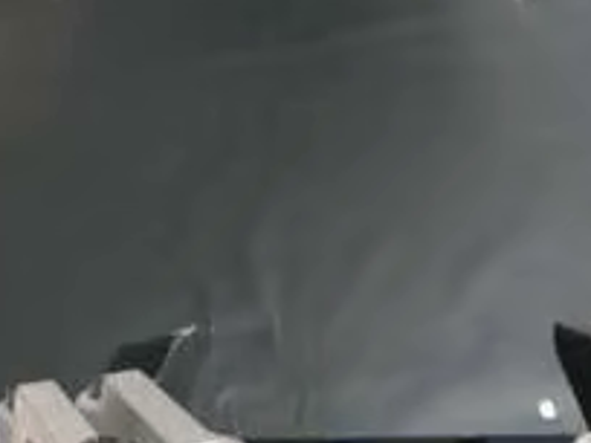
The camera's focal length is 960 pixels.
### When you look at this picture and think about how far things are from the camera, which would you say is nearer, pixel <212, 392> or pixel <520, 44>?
pixel <212, 392>

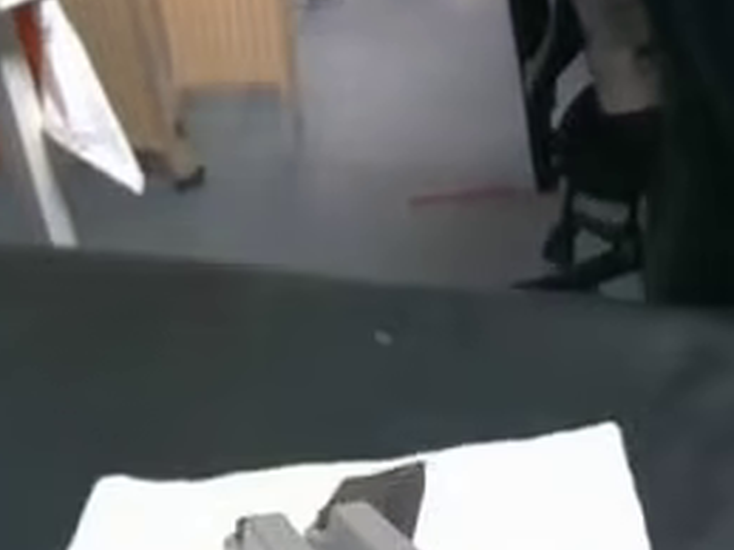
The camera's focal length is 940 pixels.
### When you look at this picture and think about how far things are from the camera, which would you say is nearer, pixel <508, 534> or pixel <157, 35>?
pixel <508, 534>

